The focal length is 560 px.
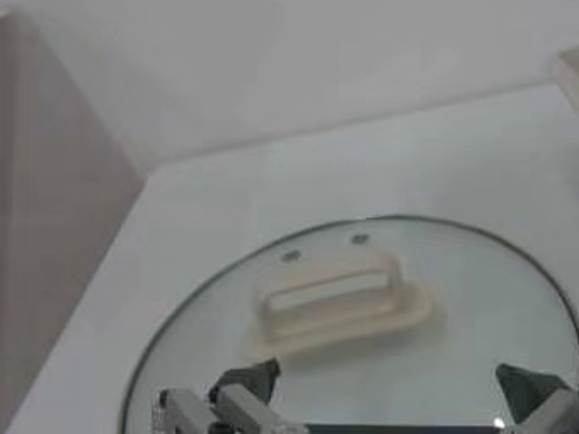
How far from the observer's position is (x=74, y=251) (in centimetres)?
77.3

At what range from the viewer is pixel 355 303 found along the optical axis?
1.070 feet

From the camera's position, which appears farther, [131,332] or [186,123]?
[186,123]

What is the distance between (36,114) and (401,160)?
0.42 meters

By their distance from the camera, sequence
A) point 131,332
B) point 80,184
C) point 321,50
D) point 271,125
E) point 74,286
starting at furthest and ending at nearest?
point 74,286 → point 80,184 → point 271,125 → point 321,50 → point 131,332

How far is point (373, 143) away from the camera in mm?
570

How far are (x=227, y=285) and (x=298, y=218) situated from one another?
0.09 m

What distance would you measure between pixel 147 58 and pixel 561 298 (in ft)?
1.59

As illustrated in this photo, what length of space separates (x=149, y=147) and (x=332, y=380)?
17.07 inches

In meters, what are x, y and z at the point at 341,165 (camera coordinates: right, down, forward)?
(0.052, -0.050, 0.549)

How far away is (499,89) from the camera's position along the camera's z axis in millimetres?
599

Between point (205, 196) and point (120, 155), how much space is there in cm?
17.1

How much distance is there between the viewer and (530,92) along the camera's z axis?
1.846 ft

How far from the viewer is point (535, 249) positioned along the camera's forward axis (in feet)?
1.23

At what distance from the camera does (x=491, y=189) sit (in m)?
0.45

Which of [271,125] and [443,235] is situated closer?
[443,235]

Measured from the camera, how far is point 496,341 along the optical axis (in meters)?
0.32

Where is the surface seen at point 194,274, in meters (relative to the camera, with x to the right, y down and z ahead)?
(-0.075, 0.047, 0.468)

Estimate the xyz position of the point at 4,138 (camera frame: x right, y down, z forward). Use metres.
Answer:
(-0.322, -0.089, 0.692)

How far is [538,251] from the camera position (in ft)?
1.22

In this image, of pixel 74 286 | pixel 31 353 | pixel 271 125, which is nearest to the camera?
pixel 271 125

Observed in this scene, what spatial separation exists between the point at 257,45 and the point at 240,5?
41 millimetres

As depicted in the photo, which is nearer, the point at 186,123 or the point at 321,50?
the point at 321,50
